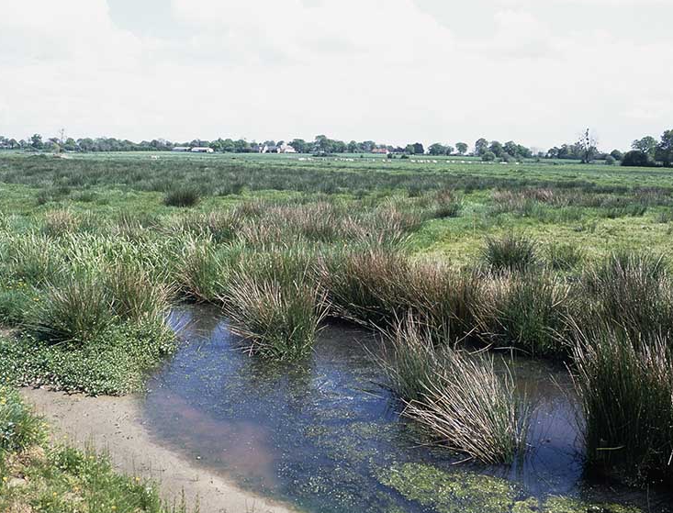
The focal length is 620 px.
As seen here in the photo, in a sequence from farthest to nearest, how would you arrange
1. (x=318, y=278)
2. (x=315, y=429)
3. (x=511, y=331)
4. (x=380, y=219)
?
(x=380, y=219) > (x=318, y=278) > (x=511, y=331) > (x=315, y=429)

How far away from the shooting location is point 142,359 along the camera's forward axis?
793 cm

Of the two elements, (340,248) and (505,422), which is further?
(340,248)

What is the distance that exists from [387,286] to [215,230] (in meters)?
6.17

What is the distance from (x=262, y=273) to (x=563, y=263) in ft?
21.0

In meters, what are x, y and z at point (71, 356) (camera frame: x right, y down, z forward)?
(-3.19, 1.20, 7.43)

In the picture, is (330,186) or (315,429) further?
(330,186)

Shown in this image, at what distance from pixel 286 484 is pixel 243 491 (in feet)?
1.26

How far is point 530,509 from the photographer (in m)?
4.98

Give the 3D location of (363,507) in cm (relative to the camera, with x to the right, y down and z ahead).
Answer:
(21, 201, 498)

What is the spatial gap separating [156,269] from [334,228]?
14.9 feet

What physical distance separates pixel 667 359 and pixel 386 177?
3907cm

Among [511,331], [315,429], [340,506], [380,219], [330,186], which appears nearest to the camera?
[340,506]

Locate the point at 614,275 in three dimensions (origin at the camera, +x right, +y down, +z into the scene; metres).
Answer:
(4.06, 0.28, 9.09)

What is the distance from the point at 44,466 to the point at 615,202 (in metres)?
24.7

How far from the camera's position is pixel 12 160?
64609 mm

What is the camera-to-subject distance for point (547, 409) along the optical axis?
274 inches

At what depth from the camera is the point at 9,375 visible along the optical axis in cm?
697

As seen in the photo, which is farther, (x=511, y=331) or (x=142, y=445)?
(x=511, y=331)

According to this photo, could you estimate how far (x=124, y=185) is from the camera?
31717 mm

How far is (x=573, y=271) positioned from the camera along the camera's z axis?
476 inches

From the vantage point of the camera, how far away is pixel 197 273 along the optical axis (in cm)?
1112

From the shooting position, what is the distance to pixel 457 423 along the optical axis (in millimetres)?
5832
